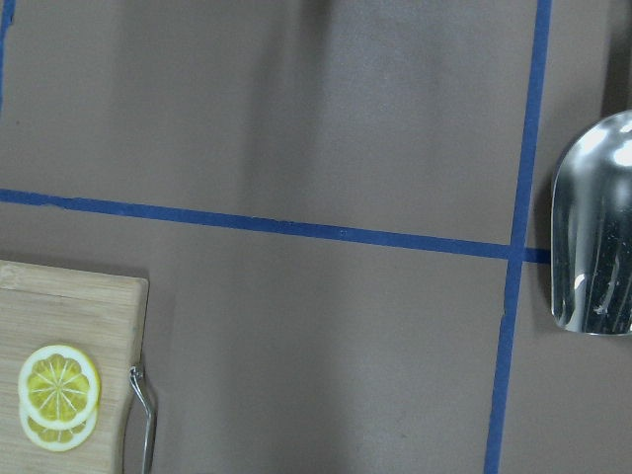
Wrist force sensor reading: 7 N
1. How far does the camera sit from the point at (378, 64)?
roughly 32.4 cm
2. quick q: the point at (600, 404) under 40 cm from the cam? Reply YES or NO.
YES
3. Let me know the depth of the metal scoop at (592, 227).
roughly 28.7 cm
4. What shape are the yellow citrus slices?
The citrus slices are round.
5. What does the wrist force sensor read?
The wrist force sensor reads 7 N.
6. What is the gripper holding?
The gripper isn't visible, and nothing is seen being held.
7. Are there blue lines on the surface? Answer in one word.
Yes
